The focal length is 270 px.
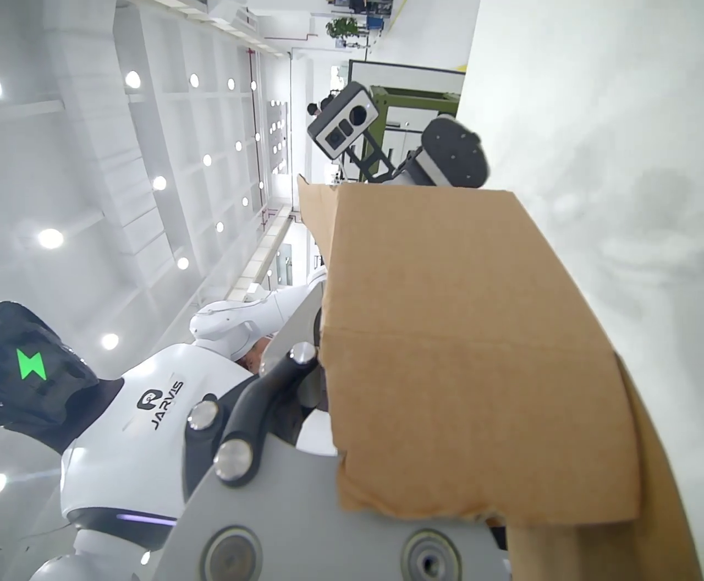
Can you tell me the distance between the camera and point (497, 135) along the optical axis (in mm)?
405

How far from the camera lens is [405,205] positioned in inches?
3.86

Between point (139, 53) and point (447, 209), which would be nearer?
point (447, 209)

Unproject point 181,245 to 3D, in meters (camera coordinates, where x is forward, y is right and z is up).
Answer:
(5.204, -3.236, 0.551)

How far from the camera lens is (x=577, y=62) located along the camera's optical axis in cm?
25.1

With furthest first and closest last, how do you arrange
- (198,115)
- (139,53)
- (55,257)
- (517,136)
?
1. (198,115)
2. (139,53)
3. (55,257)
4. (517,136)

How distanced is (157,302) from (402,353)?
5806 mm

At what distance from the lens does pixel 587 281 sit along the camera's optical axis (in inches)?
9.60

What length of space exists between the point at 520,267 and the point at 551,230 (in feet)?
0.978

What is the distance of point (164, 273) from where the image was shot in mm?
4818

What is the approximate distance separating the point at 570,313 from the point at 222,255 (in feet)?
22.802

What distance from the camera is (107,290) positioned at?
3975 mm

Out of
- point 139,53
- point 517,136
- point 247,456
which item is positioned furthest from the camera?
point 139,53

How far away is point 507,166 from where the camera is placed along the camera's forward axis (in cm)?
37.9

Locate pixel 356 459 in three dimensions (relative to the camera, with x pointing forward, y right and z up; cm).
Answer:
(4.9, 0.3, -3.7)

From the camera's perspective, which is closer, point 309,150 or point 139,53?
point 139,53

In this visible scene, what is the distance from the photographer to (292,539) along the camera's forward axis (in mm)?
44

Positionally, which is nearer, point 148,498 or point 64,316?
point 148,498

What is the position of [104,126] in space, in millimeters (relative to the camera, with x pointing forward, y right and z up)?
(3483, -3371, 2067)

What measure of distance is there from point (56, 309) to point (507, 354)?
5.086 meters

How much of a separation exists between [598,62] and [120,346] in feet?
18.194

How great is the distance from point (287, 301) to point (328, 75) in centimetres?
690.1

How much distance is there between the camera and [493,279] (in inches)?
2.80
